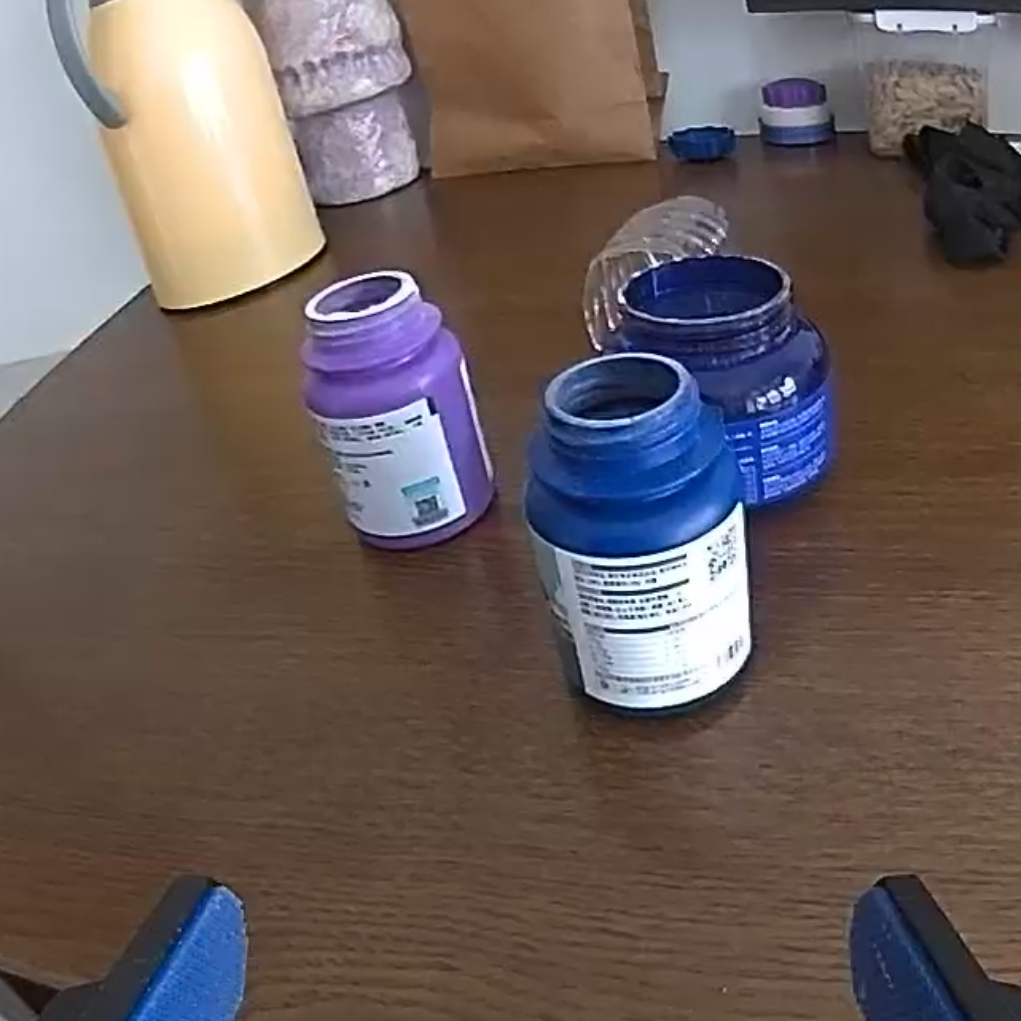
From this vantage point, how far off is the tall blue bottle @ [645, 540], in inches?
10 in
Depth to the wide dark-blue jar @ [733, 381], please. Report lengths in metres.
0.33 m
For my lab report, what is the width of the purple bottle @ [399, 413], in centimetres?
6 cm
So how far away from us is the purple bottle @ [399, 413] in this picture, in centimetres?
35 cm
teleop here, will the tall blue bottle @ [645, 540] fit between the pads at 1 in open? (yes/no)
no
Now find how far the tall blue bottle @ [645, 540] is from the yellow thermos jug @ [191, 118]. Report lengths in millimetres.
540 mm
